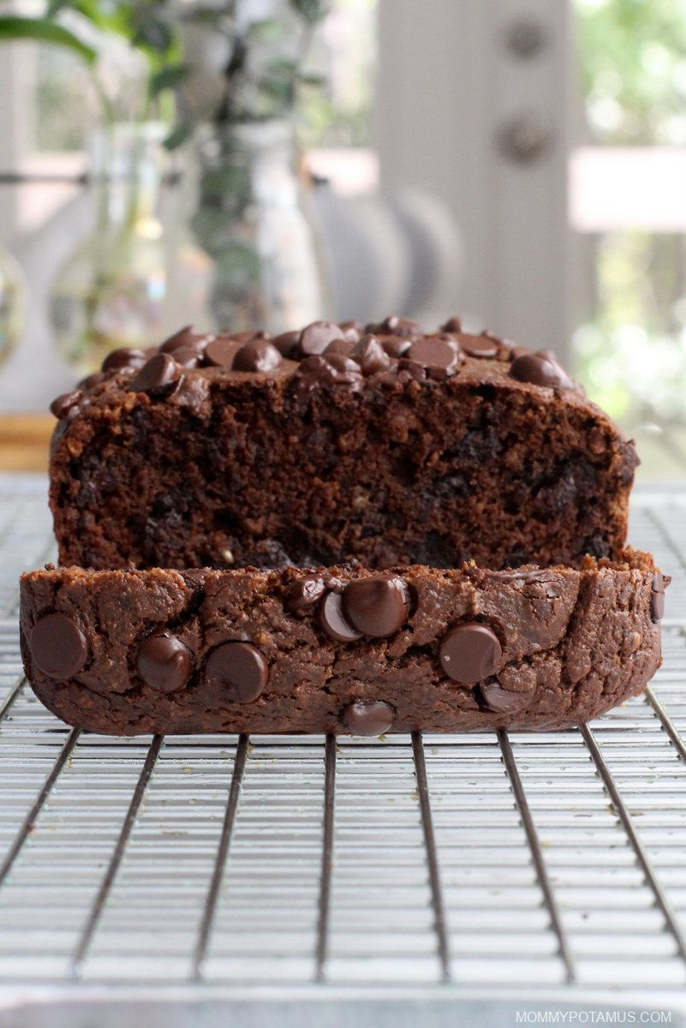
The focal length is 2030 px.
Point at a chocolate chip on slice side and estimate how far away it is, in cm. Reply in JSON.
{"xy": [57, 646], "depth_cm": 34.1}
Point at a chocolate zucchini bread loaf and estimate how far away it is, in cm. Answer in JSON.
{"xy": [339, 648], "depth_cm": 34.3}
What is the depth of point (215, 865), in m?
0.302
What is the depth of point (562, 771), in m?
0.336
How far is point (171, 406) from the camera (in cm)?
38.0
